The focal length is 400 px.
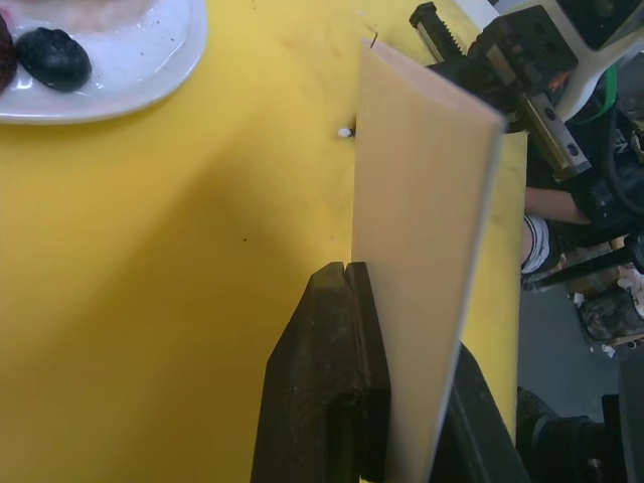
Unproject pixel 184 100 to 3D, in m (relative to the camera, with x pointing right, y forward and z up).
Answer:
(-0.046, 0.133, 0.046)

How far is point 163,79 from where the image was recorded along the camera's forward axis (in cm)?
11.7

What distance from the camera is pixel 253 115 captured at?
14.8cm

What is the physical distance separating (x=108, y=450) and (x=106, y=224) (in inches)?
2.07

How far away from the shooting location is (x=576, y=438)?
26.7 cm

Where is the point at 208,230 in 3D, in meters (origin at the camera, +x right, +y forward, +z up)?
(-0.033, 0.117, 0.002)

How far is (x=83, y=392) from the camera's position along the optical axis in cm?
8.4

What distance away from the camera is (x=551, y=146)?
180 millimetres

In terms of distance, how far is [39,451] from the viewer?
77mm

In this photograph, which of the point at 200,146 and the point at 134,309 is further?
the point at 200,146

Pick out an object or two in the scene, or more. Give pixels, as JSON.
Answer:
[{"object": "white matchbox", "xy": [429, 230]}]

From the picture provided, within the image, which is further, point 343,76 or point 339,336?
point 343,76

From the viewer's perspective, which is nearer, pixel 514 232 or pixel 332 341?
pixel 332 341

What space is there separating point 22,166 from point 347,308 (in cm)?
8.7

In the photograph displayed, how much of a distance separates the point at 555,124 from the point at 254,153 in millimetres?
138

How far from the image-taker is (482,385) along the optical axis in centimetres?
6.1

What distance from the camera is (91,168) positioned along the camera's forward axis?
106 millimetres

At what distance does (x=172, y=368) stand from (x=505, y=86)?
7.31 inches
